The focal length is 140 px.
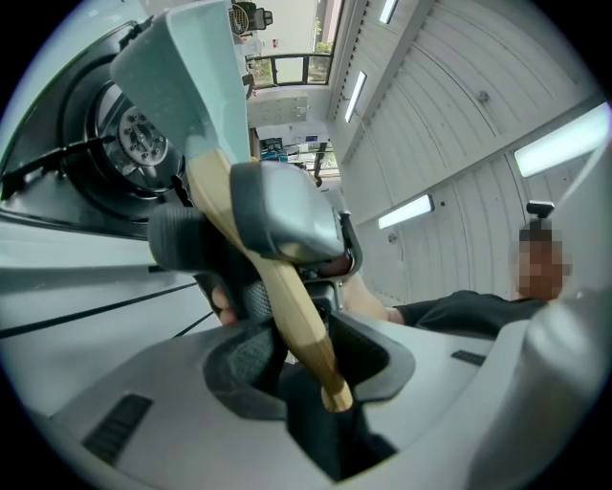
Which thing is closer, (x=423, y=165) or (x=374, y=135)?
(x=423, y=165)

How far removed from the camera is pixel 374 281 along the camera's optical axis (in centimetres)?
367.8

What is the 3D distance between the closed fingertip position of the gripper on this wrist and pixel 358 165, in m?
4.101

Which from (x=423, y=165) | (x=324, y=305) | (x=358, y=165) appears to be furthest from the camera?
(x=358, y=165)

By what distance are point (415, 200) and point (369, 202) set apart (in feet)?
5.498

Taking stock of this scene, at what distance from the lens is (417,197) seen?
5.720 ft

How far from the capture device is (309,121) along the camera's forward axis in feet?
11.856

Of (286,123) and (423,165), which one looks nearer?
(423,165)

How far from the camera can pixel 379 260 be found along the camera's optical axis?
3297 millimetres

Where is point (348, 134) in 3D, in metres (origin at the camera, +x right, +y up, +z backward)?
(1.081, 2.854, -3.144)

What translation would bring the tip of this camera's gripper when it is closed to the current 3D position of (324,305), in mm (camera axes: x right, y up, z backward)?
(10, -10, -31)

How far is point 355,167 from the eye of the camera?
3.535m

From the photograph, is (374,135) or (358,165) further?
(358,165)

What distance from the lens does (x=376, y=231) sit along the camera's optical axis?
321.9 cm

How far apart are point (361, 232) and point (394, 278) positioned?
158.4 centimetres

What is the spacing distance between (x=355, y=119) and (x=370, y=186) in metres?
1.658

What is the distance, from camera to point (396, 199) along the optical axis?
2352 mm

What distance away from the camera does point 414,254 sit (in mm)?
2162

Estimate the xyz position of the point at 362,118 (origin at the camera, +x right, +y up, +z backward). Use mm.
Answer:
(1186, 2674, -2369)

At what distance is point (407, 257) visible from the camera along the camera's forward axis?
2338mm

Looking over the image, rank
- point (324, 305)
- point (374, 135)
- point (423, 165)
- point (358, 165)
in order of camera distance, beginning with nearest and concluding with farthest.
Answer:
point (324, 305) → point (423, 165) → point (374, 135) → point (358, 165)

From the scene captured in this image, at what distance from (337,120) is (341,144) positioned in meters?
0.881

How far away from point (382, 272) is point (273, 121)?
16.500 feet

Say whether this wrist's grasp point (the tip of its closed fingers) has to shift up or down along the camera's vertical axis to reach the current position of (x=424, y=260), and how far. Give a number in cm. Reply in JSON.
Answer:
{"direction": "down", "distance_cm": 21.4}

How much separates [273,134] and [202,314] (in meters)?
5.102

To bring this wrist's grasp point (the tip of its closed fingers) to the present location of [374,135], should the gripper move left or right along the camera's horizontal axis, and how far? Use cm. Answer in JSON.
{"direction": "right", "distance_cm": 141.9}

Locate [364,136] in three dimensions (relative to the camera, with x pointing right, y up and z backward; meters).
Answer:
(1.332, 2.487, -2.740)
